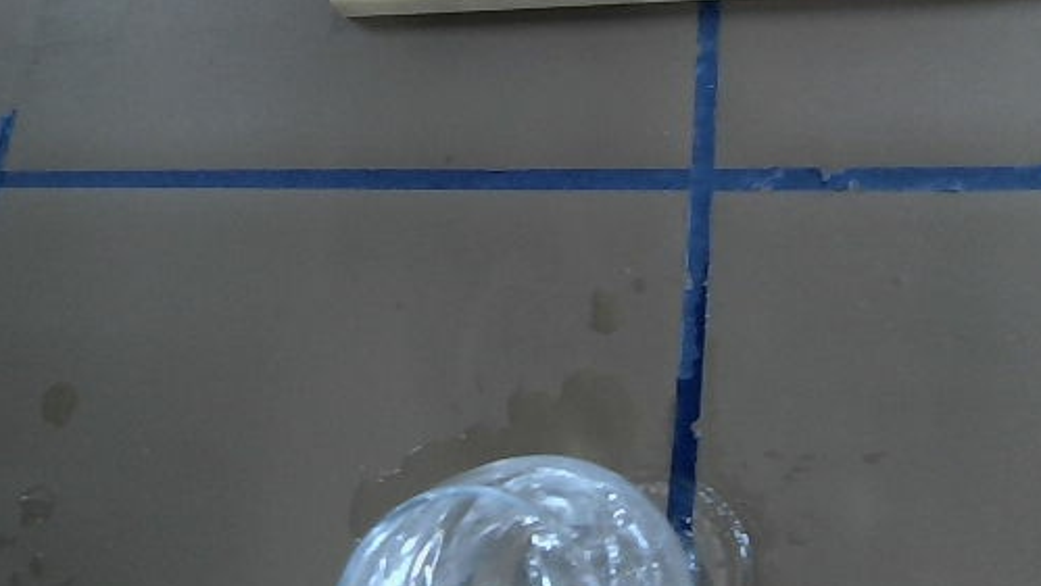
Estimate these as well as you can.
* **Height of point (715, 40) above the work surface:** 0.0 cm.
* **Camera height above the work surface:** 39.6 cm.
